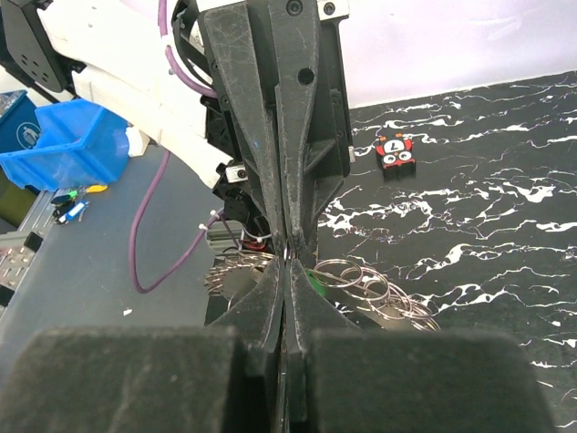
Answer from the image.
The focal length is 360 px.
Euclidean the point at x=448, y=248–the point at x=533, y=28 (mm): 410
Distance (the point at x=122, y=206, the point at x=254, y=115) (mm): 588
sensor-to-point at x=122, y=206 distance (mm): 671
d(the point at x=530, y=227, the point at x=483, y=141) (mm): 158
the point at x=530, y=227/the point at x=533, y=28 farther from lens: point at x=533, y=28
range delta the point at x=483, y=141 minus the point at x=448, y=248 (mm): 83
camera range to the point at x=201, y=271 (mm): 531
the point at x=254, y=115 z distance from camera (mm): 164
